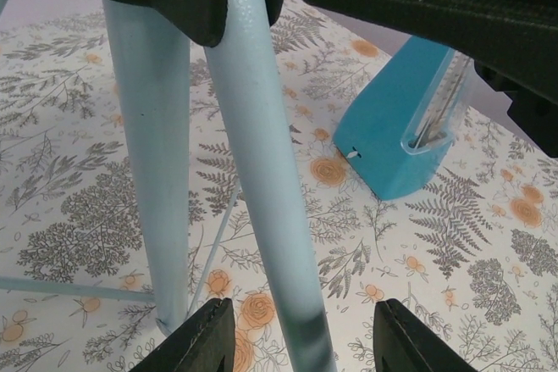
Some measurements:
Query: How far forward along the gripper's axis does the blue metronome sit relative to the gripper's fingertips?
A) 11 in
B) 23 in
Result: A
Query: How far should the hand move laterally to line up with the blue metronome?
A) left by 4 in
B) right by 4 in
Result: B
